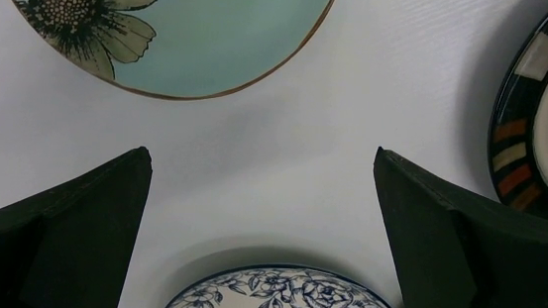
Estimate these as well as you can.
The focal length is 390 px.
end effector tip to the patterned plate at (273, 305) distance: 226 mm
